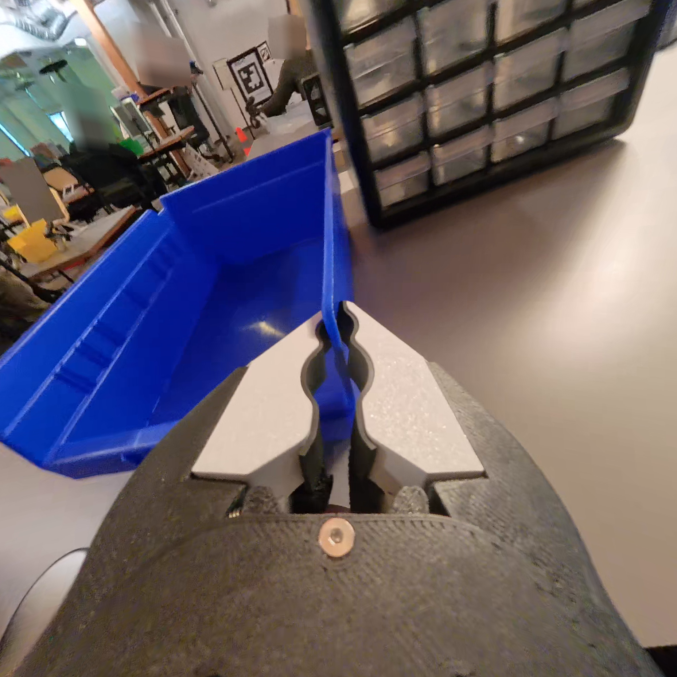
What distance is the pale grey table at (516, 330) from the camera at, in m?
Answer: Around 0.195 m.
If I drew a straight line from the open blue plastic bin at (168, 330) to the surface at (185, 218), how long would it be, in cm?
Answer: About 14.4 cm apart.
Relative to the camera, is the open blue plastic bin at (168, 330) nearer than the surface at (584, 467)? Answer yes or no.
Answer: No.
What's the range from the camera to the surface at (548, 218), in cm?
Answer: 25.6 cm, roughly.
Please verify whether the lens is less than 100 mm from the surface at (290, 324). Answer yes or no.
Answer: No.
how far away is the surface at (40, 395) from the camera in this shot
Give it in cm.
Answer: It's roughly 17.9 cm from the lens.
